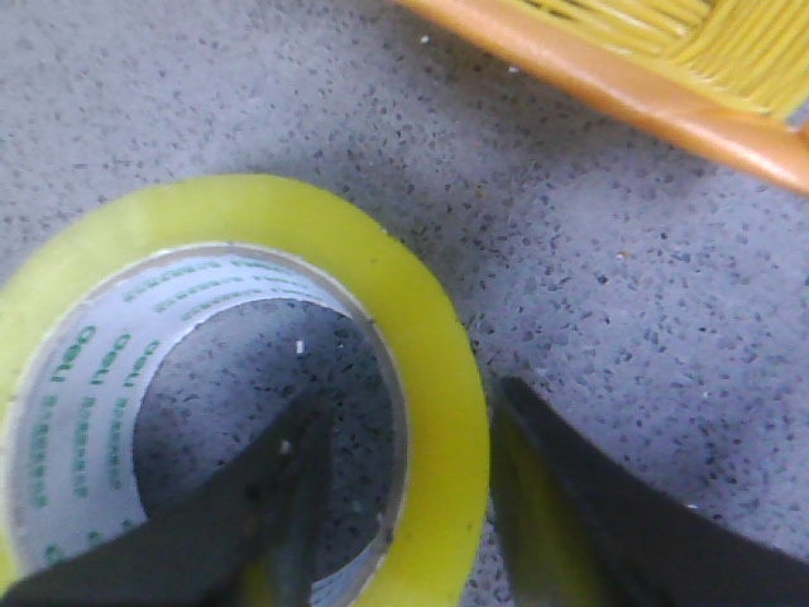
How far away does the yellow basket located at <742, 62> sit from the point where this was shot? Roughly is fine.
12 cm
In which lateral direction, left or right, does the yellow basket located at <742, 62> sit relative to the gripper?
right
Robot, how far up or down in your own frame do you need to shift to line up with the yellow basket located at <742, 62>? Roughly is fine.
7 cm up
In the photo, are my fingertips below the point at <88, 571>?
no
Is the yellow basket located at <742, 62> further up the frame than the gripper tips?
yes
